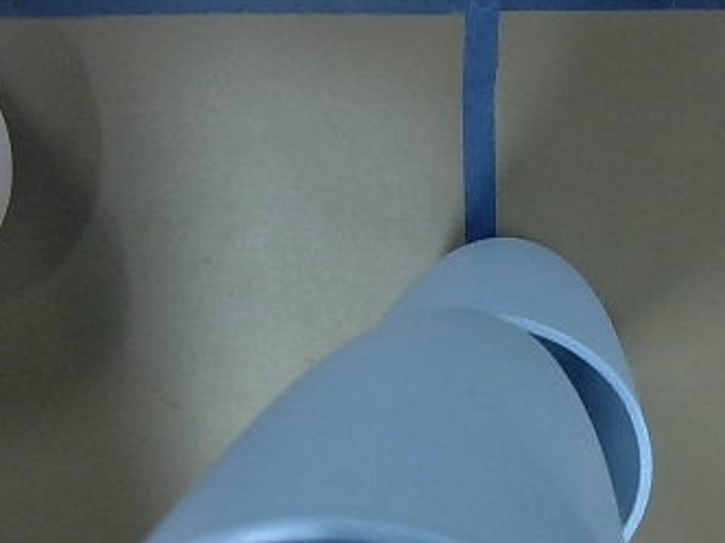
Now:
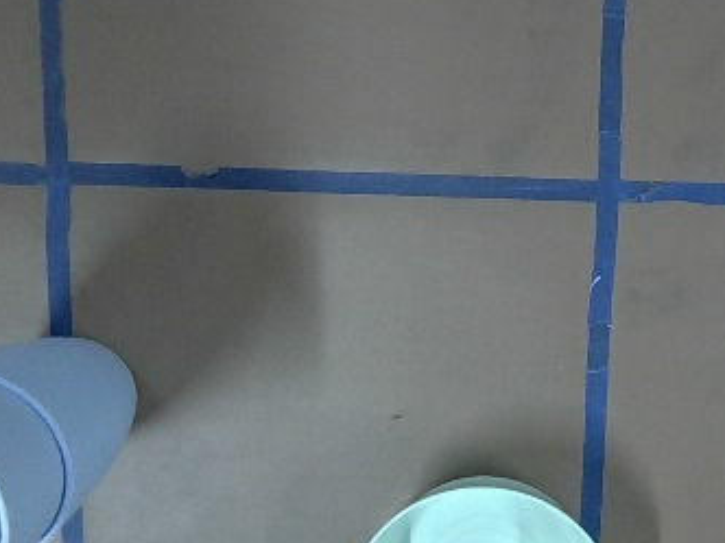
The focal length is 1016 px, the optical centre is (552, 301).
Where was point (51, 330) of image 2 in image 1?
[467, 227]
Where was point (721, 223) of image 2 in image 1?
out of view
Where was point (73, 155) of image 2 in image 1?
out of view
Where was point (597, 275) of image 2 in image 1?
out of view
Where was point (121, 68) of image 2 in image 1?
out of view
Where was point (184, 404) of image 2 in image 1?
[647, 321]
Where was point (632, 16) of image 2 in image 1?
out of view
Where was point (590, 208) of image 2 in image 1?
out of view
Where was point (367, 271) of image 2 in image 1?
out of view
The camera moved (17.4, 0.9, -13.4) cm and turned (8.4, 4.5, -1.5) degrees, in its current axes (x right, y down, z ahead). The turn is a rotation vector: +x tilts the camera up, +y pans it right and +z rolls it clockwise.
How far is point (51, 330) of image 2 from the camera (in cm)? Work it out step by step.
Same point in image 1: (467, 227)
Lens distortion: small
Corrected for the turn = (467, 227) rotated by (-8.4, -4.5, 1.5) degrees = (386, 373)
Disparity in x = 386 - 51 = 335 px
Pixels from centre = 386 - 552 = -166 px
Depth = (focal length · move right - pixels from centre · move ahead) / disparity = (1016 · 17.4 - (-166) · (-13.4)) / 335 = (17678.4 - 2224.4) / 335 = 15454 / 335 = 46.1 cm
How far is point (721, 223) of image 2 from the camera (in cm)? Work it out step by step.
Same point in image 1: out of view, so can't triangulate
Depth by eye ≈ 46.1 cm
